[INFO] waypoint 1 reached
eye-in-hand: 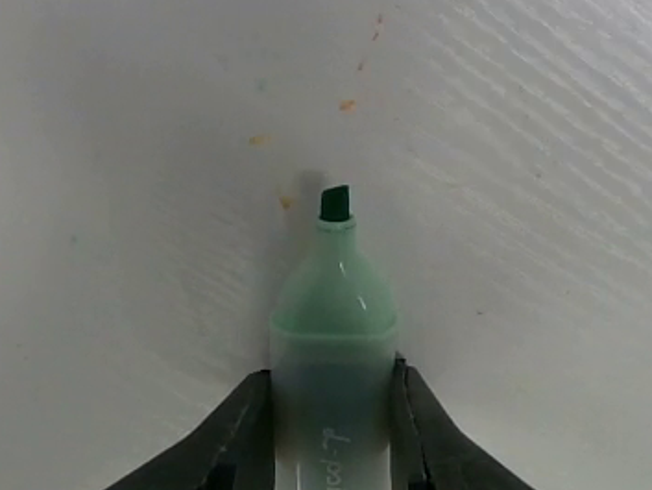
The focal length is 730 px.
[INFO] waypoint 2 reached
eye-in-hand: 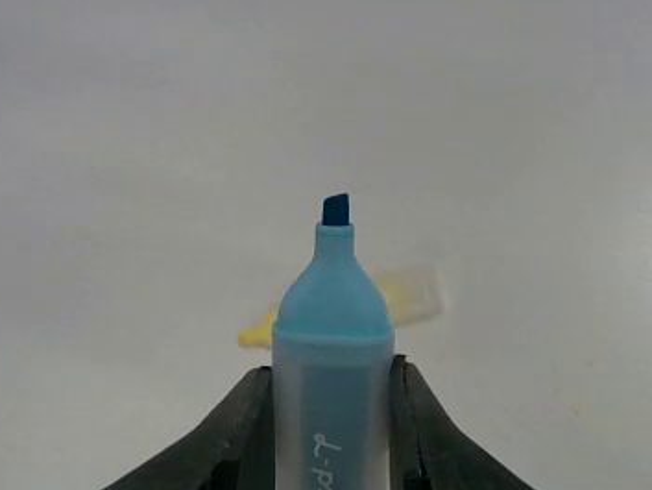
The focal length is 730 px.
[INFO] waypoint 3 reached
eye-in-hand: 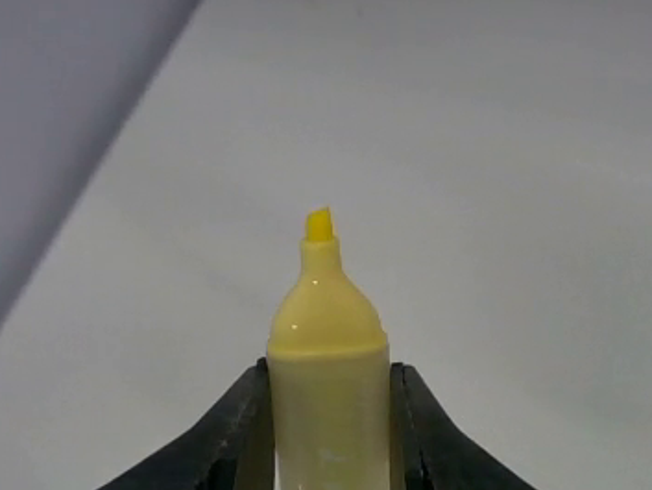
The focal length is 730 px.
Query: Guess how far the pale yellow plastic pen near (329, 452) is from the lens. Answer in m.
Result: Approximately 0.135m.
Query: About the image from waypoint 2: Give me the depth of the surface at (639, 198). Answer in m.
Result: Approximately 0.311m.
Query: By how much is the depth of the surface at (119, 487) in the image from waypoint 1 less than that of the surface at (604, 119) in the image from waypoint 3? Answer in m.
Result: 0.324m.
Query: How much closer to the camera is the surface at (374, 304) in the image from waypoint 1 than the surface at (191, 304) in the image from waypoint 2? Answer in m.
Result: 0.243m.
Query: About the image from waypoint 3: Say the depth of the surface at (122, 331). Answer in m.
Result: Approximately 0.521m.
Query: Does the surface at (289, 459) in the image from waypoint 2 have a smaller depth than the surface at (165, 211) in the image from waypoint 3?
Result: Yep.
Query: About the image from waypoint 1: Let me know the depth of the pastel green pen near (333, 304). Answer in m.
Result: Approximately 0.133m.
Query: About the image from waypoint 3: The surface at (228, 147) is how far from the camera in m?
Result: Approximately 0.554m.
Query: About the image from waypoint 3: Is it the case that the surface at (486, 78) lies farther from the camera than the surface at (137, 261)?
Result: Nope.
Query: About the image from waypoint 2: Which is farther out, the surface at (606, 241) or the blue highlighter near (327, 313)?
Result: The surface at (606, 241).
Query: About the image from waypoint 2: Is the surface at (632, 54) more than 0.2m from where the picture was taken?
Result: Yep.
